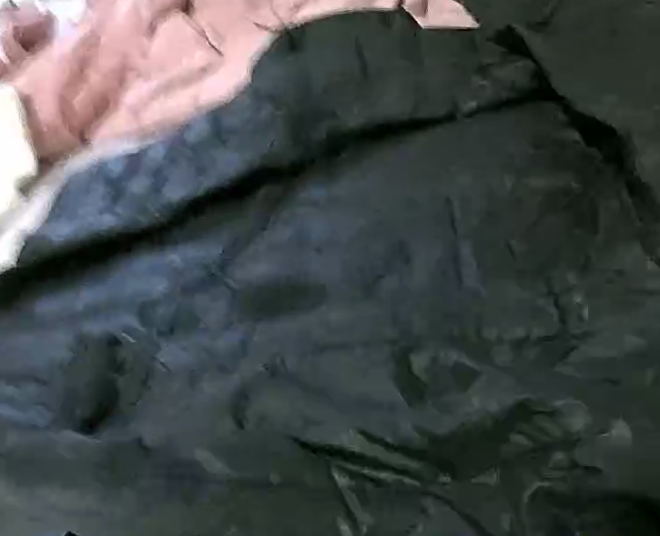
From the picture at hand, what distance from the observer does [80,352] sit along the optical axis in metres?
0.260

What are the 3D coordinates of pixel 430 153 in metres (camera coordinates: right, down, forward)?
(0.062, -0.073, 0.343)

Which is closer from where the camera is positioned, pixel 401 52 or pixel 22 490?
pixel 22 490

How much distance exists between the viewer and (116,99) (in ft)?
2.484

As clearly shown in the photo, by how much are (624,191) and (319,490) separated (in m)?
0.214

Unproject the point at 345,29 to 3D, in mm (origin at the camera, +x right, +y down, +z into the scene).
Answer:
(15, -231, 503)

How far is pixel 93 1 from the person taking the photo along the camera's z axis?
93.5 centimetres

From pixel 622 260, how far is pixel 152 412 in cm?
20.7

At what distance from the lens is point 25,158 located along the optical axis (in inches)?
27.31

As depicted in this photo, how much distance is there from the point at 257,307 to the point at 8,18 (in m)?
0.822

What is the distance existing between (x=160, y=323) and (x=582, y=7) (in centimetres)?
39.9

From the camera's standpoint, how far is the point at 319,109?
0.430 meters

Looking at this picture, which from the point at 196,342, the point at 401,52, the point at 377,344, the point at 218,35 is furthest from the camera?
the point at 218,35

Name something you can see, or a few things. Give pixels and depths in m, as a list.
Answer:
- pink quilt (236, 6): 0.713 m

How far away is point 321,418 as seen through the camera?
185 millimetres

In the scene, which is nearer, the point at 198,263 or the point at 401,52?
the point at 198,263

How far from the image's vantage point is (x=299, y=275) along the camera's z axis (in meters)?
0.269

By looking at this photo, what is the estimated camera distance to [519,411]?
15.7 centimetres
